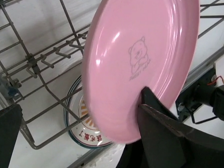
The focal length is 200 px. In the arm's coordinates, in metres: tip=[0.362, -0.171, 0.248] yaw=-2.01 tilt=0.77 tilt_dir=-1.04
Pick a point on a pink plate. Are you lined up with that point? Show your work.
Pink plate: pixel (144, 49)
Where the gripper would land if lowered straight down: (21, 66)
Error right in the image ~ 0.112 m
Error up in the image ~ 0.035 m
Image right, in the arm's axes = (cos(yaw), sin(yaw)) = (cos(-2.01), sin(-2.01)) = (-0.425, -0.905)
Image up, in the arm's axes = (-sin(yaw), cos(yaw)) = (0.905, -0.425)
Move = error right * image right + error up * image up = 0.112 * (-0.425, -0.905) + 0.035 * (0.905, -0.425) = (-0.016, -0.116) m
Target = tip + move = (0.362, -0.171) + (-0.016, -0.116) = (0.346, -0.287) m
Length of the move = sqrt((-0.016)**2 + (-0.116)**2) = 0.117 m
Lined up (within 0.02 m)? 0.117 >= 0.02, so no
